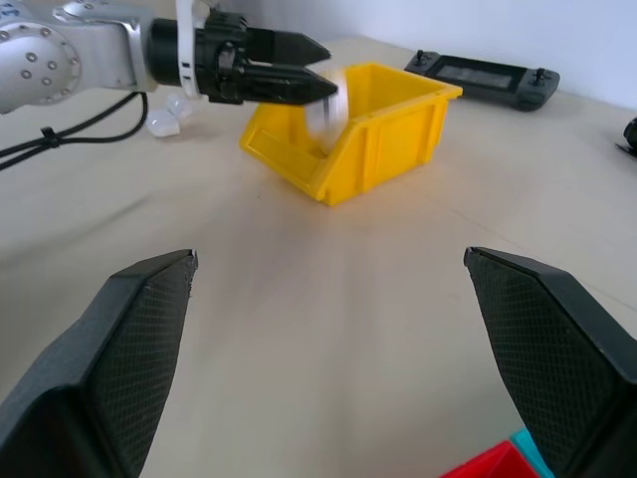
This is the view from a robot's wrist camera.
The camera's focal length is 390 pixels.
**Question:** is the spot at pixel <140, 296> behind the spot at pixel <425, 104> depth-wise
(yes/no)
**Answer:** no

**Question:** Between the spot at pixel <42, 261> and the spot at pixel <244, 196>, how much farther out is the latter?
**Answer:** The spot at pixel <244, 196> is farther by 6.8 centimeters.

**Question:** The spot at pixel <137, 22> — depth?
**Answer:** About 26.7 centimeters from the camera.

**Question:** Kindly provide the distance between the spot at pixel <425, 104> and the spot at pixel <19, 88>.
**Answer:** 30.5 centimeters or so.

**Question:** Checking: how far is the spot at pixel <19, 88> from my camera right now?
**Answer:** The camera is 24.9 centimeters from the spot at pixel <19, 88>.

